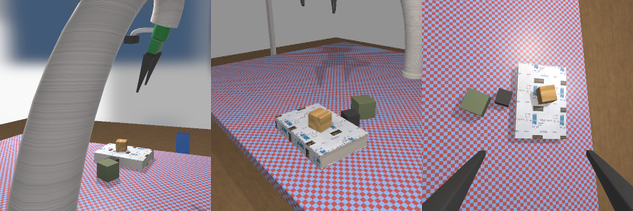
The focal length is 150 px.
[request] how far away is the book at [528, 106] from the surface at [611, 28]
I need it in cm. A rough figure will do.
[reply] about 162 cm
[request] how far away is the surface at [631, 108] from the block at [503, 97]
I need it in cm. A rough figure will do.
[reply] about 151 cm
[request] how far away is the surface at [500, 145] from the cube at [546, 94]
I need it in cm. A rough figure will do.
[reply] about 18 cm
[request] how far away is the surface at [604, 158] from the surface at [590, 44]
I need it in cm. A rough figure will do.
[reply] about 107 cm
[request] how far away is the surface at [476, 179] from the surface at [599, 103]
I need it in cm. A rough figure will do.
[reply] about 130 cm
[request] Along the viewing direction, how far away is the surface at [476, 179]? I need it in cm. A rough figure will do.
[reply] about 39 cm
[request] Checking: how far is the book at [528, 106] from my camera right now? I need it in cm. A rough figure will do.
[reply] about 40 cm
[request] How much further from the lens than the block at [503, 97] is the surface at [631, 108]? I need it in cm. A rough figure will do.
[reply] about 106 cm
